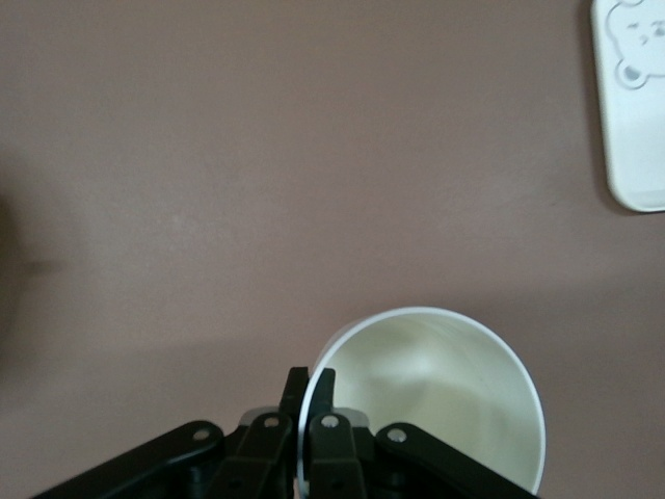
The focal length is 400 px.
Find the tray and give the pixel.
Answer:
(628, 115)

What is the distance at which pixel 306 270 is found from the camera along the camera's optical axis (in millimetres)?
357

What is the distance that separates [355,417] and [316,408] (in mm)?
13

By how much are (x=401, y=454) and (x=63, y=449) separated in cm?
36.5

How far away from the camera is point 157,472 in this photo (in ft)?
0.316

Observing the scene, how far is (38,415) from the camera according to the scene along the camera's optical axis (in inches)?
13.47

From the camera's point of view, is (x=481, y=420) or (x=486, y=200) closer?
(x=481, y=420)

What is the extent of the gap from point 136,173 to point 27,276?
0.423ft

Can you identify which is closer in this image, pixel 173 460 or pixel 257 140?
pixel 173 460

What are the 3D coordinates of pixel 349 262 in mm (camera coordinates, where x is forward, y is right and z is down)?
(360, 12, 7)

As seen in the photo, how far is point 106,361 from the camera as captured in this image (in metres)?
0.347

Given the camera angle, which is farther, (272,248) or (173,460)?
(272,248)

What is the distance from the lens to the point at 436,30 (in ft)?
1.214

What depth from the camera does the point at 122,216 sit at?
35.1 centimetres

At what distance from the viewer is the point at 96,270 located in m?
0.349

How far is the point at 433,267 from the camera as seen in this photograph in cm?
36.3

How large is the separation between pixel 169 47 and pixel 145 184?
125 mm

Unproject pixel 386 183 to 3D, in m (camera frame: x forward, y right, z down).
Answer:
(0.363, 0.045, -0.064)
